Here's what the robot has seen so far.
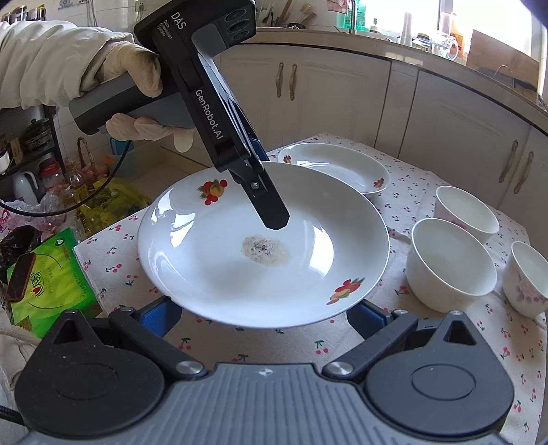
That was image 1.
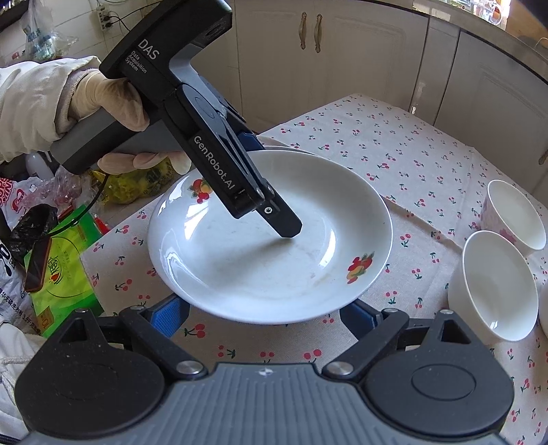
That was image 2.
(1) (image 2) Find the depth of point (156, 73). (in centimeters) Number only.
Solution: 11.5
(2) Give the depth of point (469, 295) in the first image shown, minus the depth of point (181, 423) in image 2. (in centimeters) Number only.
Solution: 12.1
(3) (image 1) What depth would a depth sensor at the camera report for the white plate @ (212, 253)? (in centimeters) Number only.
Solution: 17.2
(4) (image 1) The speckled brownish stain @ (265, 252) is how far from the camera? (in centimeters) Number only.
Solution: 17.5
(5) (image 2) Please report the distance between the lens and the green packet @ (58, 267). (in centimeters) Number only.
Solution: 47.5
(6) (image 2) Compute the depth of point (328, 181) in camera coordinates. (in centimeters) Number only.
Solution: 19.4
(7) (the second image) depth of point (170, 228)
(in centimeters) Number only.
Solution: 15.8
